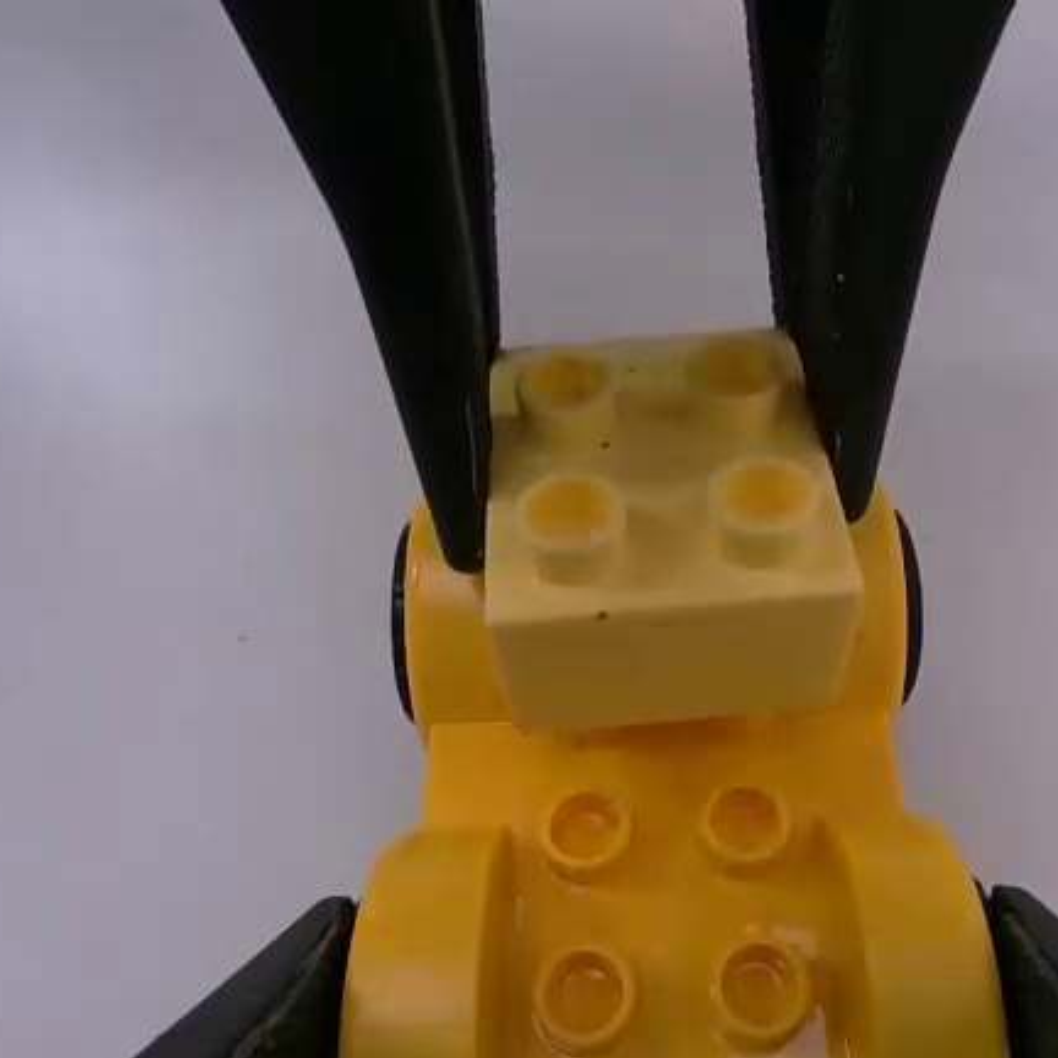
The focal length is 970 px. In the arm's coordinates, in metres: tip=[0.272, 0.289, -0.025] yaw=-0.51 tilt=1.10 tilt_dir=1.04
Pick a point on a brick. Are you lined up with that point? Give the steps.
Brick: pixel (674, 642)
Going straight down, the gripper lands at: (678, 951)
Offset right in the image ≈ -0.001 m
Offset up in the image ≈ 0.018 m
Image right, in the arm's axes = (cos(yaw), sin(yaw)) = (cos(-0.51), sin(-0.51)) = (0.873, -0.488)
Image up, in the arm's axes = (-sin(yaw), cos(yaw)) = (0.488, 0.873)
Move = offset right · image right + offset up · image up = -0.001 · (0.873, -0.488) + 0.018 · (0.488, 0.873) = (0.008, 0.016) m
Target = tip + move = (0.272, 0.289) + (0.008, 0.016) = (0.280, 0.305) m
Length of the move = √(0.008² + 0.016²) = 0.018 m
Lined up (within 0.02 m)? 0.018 < 0.02, so yes
